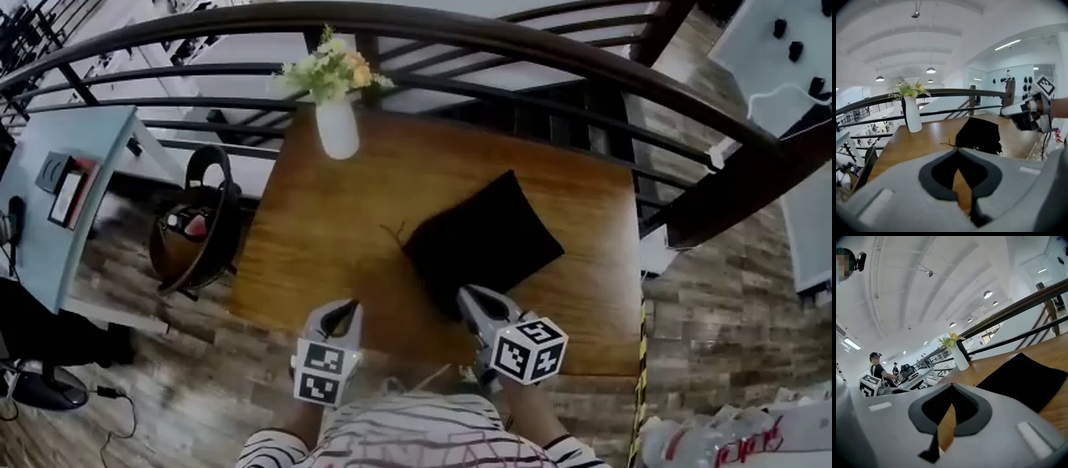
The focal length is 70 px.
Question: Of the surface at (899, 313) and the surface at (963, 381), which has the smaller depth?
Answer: The surface at (963, 381).

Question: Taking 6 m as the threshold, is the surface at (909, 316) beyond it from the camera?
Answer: No.

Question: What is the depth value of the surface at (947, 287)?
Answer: 2.7 m.

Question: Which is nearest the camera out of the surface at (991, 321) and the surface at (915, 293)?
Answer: The surface at (991, 321).

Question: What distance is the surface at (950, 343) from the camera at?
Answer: 0.5 m.

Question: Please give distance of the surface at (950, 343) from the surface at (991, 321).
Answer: 0.4 m.

